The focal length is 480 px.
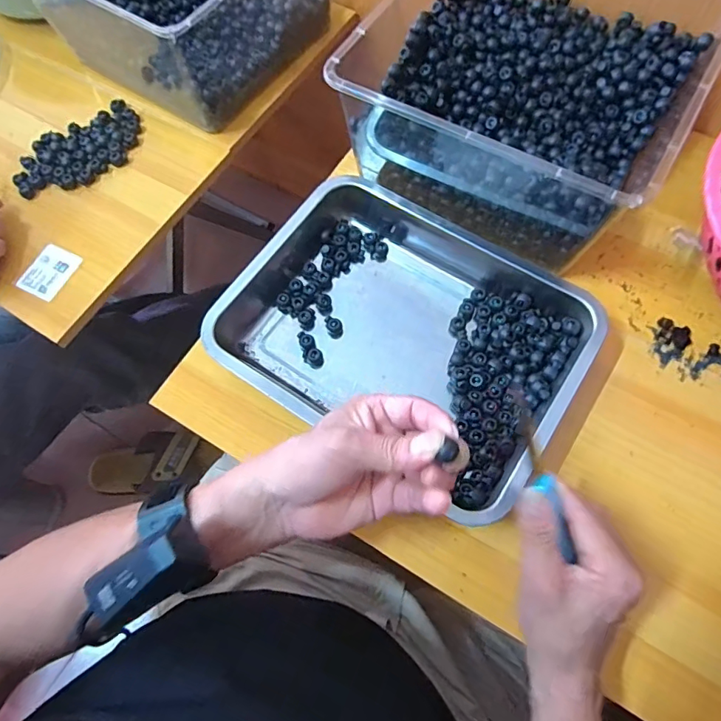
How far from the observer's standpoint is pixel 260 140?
3.543ft

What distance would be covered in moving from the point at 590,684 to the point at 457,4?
0.653 meters

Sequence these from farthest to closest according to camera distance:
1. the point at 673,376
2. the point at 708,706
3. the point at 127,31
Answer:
the point at 127,31 → the point at 673,376 → the point at 708,706

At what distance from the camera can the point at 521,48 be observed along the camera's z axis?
51.3 centimetres

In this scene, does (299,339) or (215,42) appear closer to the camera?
(299,339)

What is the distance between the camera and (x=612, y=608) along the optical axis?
29.9 centimetres

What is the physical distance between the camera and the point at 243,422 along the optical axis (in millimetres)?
452

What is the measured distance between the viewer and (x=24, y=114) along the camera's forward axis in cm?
63.9

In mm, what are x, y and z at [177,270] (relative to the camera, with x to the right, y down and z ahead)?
(-343, -168, 899)

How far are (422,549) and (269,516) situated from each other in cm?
16.1

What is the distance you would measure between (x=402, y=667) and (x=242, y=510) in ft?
0.676

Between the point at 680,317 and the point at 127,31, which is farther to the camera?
the point at 127,31

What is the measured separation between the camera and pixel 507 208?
450 mm

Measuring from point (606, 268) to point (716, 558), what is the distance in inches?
11.18

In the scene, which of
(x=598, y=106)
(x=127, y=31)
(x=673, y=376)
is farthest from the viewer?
(x=127, y=31)

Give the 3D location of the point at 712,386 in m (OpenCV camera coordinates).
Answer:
(0.330, 0.025, 0.454)

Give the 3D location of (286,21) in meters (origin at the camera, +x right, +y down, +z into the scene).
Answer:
(-0.090, -0.416, 0.592)

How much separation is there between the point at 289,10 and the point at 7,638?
679 mm

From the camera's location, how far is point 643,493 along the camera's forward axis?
41.8 centimetres

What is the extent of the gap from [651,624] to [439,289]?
0.341m

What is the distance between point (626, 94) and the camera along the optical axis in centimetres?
48.8

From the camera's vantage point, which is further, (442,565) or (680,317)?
(680,317)

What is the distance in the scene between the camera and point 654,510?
411 millimetres
